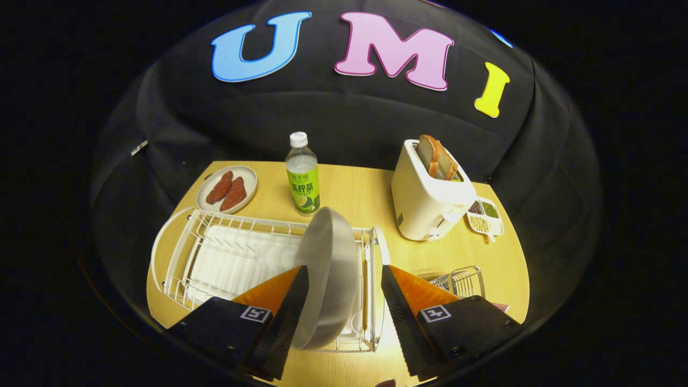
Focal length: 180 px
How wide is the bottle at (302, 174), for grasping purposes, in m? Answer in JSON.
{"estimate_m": 0.053}
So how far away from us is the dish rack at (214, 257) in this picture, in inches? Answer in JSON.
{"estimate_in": 10.5}
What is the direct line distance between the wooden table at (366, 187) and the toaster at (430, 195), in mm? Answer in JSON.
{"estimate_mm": 211}
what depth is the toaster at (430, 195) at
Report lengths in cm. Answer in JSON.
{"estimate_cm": 26.0}
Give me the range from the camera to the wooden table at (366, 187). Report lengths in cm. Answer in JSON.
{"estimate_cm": 45.1}
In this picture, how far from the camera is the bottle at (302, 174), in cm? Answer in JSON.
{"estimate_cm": 28.1}
